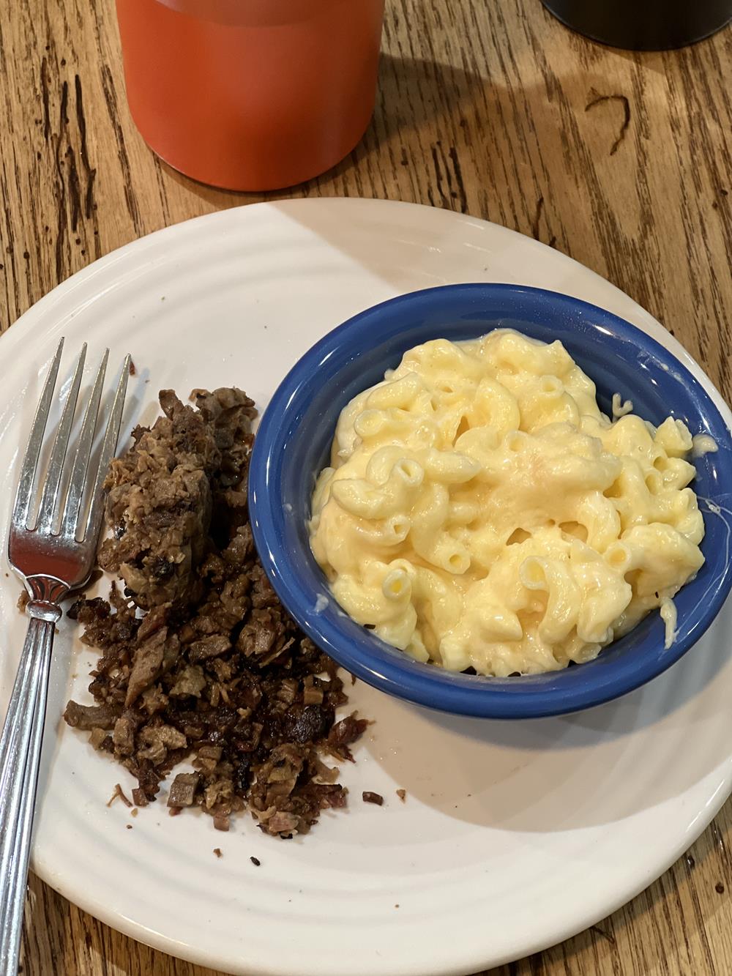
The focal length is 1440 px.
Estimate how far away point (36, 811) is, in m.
0.383
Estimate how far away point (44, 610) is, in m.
0.404
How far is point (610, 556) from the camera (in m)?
0.361
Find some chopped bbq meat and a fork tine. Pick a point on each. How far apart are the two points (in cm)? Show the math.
Chopped bbq meat: pixel (205, 635), depth ~ 40.5 cm
Fork tine: pixel (36, 443), depth ~ 42.0 cm
Difference across the image ~ 7.5 cm
Depth difference = 42.0 - 40.5 = 1.5 cm
Straight-line distance = sqrt(difference across the image**2 + depth difference**2) = sqrt(7.5**2 + 1.5**2) = 7.6 cm
